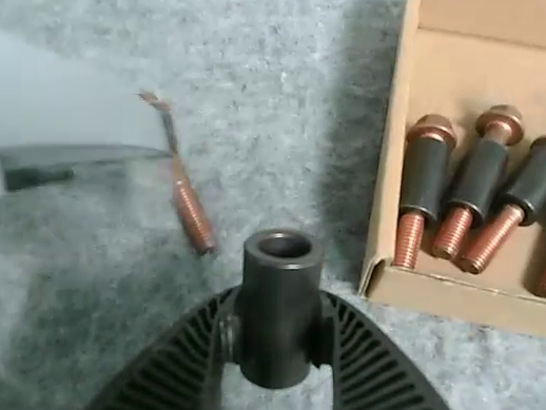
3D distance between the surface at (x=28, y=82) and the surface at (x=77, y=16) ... 178 mm
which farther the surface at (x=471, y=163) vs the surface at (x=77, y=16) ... The surface at (x=77, y=16)
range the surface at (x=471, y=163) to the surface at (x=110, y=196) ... 145 mm
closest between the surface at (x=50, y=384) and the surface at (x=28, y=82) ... The surface at (x=28, y=82)
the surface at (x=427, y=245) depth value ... 182 mm
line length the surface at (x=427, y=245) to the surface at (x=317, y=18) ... 134 mm
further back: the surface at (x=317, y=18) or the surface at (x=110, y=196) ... The surface at (x=317, y=18)
